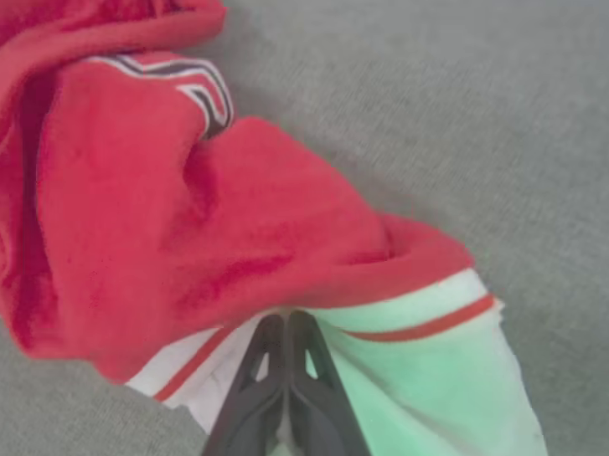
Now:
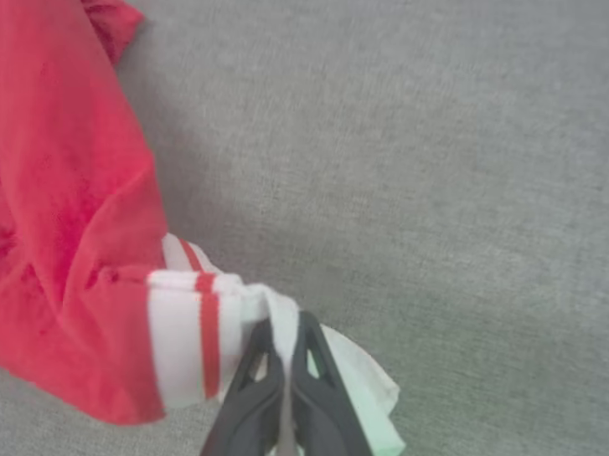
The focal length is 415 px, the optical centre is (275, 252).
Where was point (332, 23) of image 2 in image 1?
out of view
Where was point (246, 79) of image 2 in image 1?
[563, 339]
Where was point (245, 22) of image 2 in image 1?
[566, 245]
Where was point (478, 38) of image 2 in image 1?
out of view
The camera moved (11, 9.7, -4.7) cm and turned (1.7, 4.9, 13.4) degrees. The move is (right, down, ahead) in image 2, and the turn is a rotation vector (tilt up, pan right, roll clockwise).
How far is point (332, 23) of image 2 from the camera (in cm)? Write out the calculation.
In image 1: out of view, so can't triangulate
Depth by eye ≈ 20.7 cm
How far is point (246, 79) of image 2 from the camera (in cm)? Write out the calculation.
In image 1: (563, 339)
Lens distortion: small
Corrected for the turn = (563, 339) rotated by (-1.7, -4.9, -13.4) degrees = (527, 285)
Disparity in x = 527 − 246 = 281 px
Pixels from centre = 527 − 275 = 252 px
Depth = (focal length × move right − pixels from centre × move ahead) ÷ disparity = (415 × 11 − 252 × (-4.7)) ÷ 281 = (4565 − (-1184.4)) ÷ 281 = 5749.4 ÷ 281 = 20.5 cm
